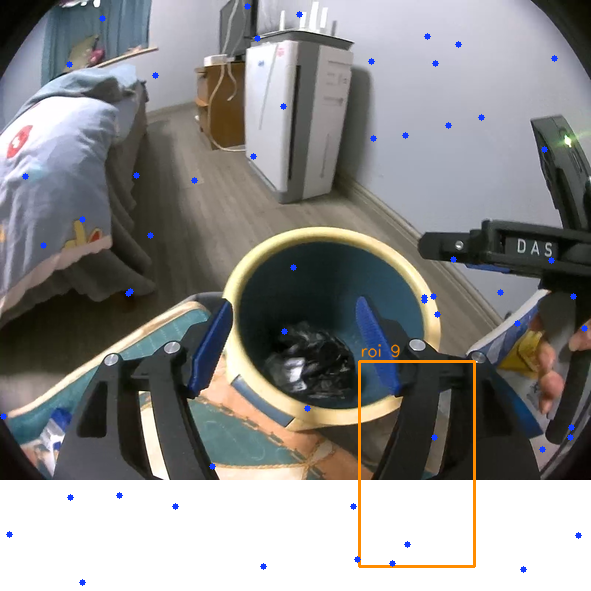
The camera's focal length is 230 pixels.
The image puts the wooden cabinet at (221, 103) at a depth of 97.7 cm.
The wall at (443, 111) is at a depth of 43.1 cm.
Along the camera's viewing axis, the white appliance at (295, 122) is 61.7 cm out.
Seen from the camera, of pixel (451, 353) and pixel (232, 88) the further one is pixel (232, 88).
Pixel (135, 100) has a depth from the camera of 60.2 cm.
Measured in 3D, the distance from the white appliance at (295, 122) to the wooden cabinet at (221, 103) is 64.3 cm.
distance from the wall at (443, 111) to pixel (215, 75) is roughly 103.8 cm
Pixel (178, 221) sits 71.6 cm from the camera.
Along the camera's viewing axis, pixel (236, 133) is 114.1 cm out.
